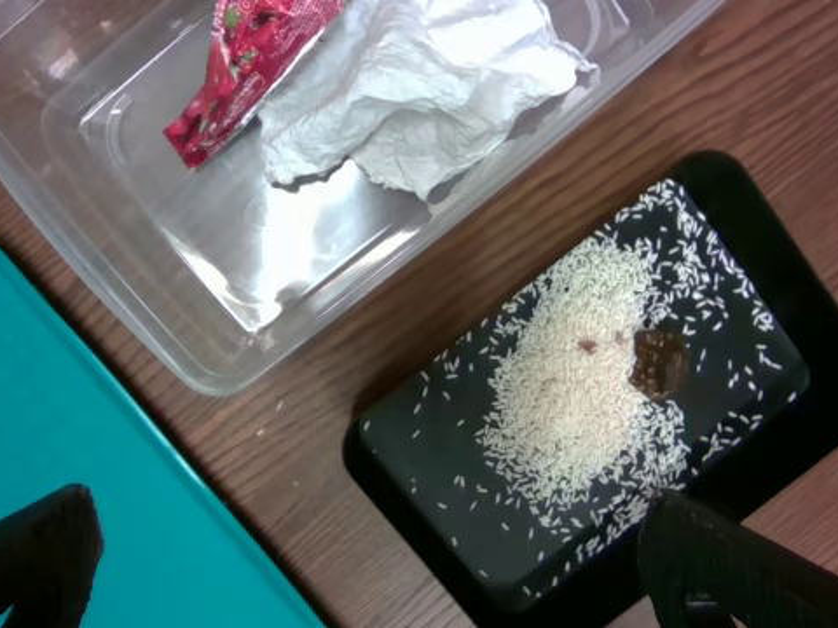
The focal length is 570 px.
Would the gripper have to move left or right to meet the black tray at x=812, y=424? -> Hmm, right.
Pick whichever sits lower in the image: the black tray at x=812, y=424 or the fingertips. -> The fingertips are lower in the image.
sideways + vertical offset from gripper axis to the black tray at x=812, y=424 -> Go 10.7 in to the right and 5.3 in down.
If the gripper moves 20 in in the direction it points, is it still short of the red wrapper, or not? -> no
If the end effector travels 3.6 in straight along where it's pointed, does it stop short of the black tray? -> yes
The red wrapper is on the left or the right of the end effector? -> Left, that's it.
